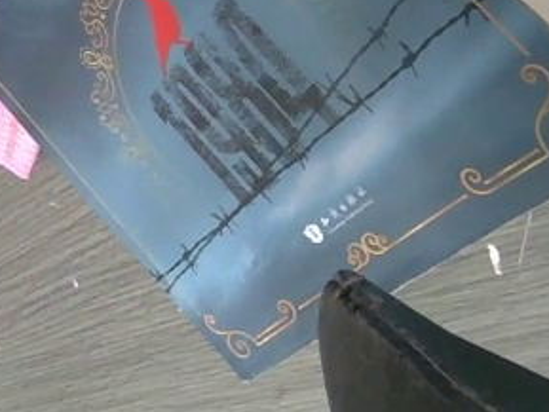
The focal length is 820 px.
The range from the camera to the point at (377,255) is 20.0 cm.
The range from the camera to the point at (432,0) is 15.6 cm.
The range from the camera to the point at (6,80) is 24.5 cm.
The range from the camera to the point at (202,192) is 22.2 cm.
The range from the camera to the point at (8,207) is 30.2 cm.
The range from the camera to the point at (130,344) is 30.0 cm.
